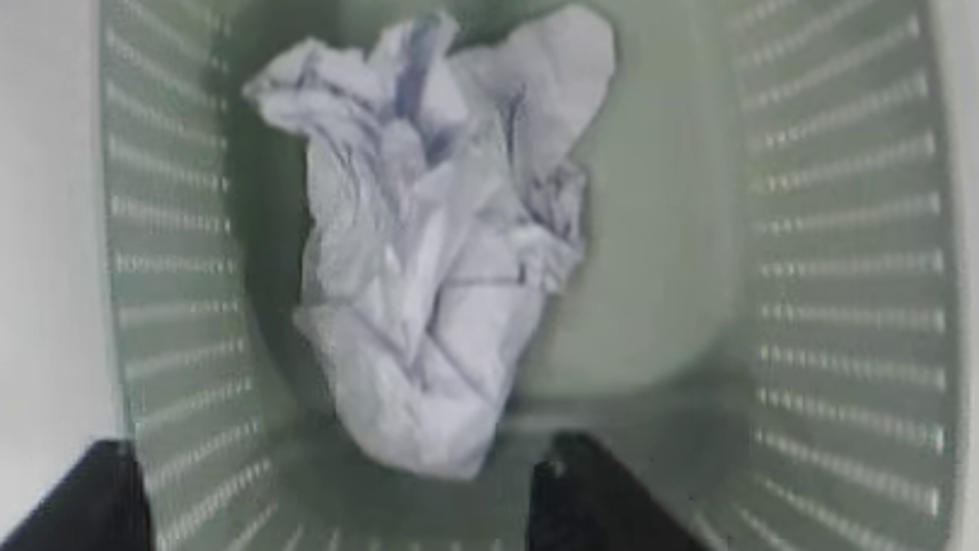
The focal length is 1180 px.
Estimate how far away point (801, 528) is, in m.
0.252
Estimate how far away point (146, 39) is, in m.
0.260
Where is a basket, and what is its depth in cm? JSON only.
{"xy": [172, 293], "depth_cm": 25.9}
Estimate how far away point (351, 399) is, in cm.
27.8
